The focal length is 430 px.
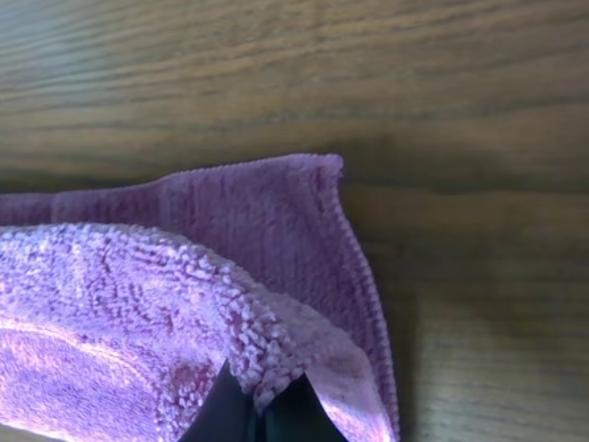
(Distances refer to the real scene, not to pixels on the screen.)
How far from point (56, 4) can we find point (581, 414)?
303mm

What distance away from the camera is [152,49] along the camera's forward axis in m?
0.202

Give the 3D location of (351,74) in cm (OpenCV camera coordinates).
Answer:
(2.1, -5.6, 16.4)

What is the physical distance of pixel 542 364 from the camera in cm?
13.1

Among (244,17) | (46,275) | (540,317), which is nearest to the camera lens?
(540,317)

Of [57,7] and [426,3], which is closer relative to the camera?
[426,3]

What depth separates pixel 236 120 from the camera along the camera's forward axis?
179 millimetres

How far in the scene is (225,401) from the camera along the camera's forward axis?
0.068 m

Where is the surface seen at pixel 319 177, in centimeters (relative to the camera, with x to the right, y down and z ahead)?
(0.9, -1.6, 15.7)

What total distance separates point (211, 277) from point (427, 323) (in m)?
0.075

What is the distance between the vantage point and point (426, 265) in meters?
0.146

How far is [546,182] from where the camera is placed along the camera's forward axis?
137 mm

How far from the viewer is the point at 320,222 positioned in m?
0.154

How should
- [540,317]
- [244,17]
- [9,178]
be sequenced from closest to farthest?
[540,317], [244,17], [9,178]

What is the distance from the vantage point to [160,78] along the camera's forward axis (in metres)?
0.197

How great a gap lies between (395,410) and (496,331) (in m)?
0.040

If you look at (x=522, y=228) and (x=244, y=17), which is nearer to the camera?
(x=522, y=228)

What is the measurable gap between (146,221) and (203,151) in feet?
0.130

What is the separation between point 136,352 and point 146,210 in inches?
2.39

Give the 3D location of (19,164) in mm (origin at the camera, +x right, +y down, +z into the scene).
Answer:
(-155, -32, 225)

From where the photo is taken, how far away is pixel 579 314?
130mm

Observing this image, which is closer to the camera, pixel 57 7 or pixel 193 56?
pixel 193 56

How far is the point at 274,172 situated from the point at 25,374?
0.144 meters
